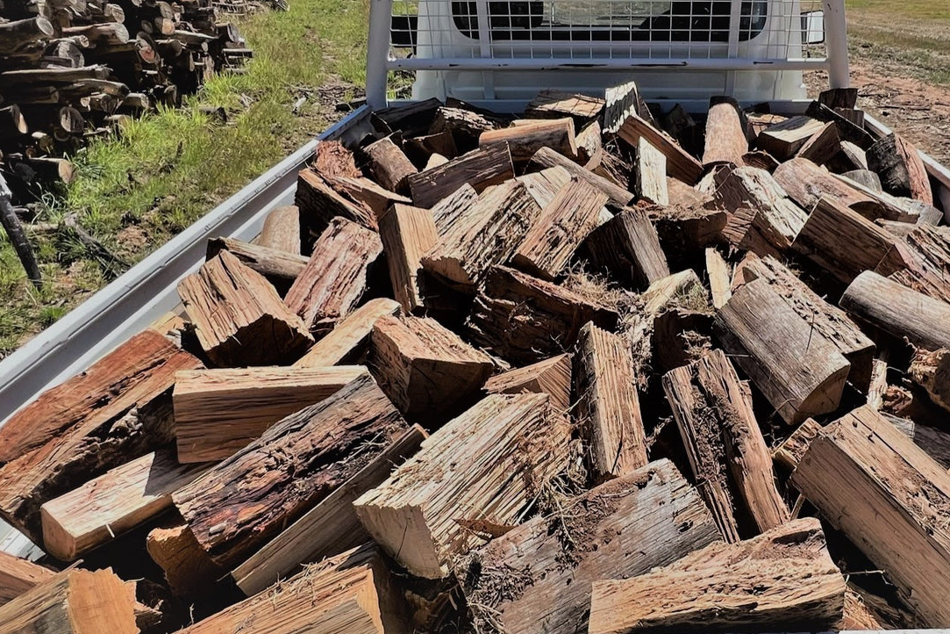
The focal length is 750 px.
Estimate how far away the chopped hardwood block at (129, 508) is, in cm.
139.0
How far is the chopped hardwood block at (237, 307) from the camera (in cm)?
171.4
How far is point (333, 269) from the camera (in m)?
1.992
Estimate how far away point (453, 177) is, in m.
2.475
